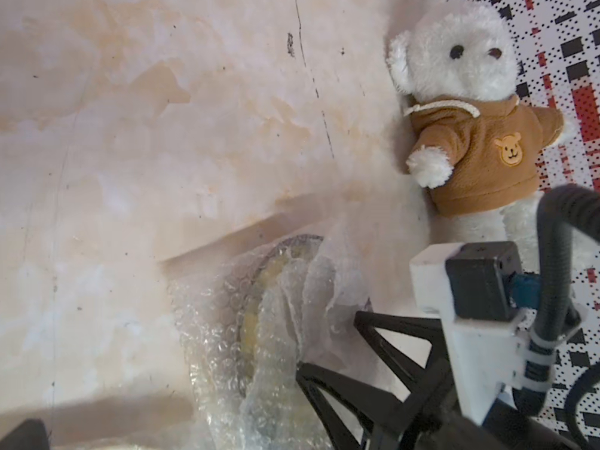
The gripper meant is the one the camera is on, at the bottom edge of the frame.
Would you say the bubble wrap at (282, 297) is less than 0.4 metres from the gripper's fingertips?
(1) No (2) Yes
2
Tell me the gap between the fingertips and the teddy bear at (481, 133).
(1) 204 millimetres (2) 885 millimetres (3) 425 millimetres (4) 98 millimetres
3
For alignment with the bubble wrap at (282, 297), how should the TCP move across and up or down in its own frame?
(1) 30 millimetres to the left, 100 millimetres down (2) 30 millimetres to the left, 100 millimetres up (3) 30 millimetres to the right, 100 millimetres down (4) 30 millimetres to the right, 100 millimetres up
3
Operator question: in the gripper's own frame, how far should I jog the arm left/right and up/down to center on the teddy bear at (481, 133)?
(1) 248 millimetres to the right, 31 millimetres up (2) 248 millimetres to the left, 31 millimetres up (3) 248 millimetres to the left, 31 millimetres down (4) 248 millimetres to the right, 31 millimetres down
4
